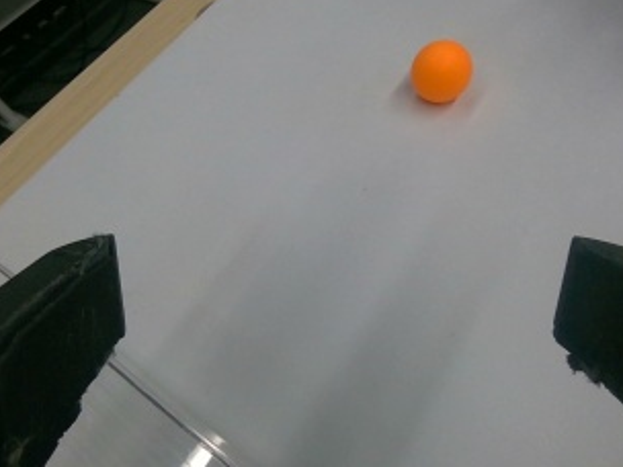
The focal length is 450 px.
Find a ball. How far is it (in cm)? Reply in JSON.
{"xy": [439, 72], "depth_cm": 28.8}
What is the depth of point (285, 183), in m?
0.31
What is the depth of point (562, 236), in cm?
25.0
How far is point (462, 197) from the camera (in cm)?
27.6
